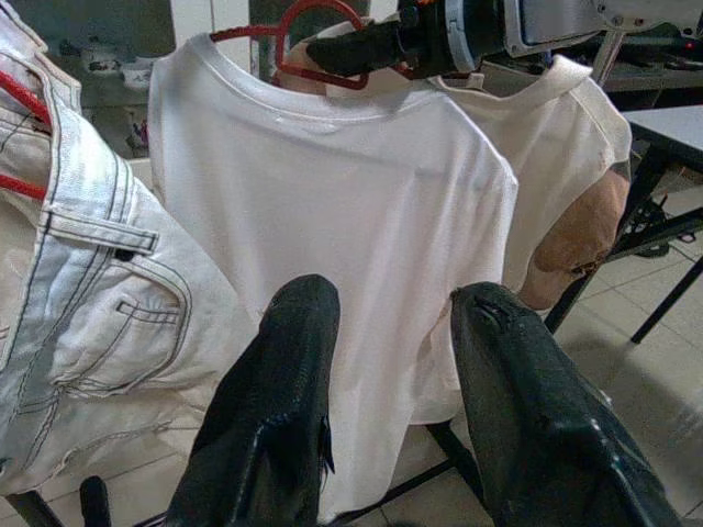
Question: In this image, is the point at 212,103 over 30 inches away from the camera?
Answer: No.

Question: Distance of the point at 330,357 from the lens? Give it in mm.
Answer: The camera is 83 millimetres from the point at 330,357.

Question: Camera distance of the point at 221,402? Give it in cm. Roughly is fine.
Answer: About 7 centimetres from the camera.

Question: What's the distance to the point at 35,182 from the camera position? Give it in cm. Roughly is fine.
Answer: Roughly 25 centimetres.

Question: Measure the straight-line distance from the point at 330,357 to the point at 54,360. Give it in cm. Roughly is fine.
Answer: Roughly 23 centimetres in a straight line.

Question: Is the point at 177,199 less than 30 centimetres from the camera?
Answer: No.

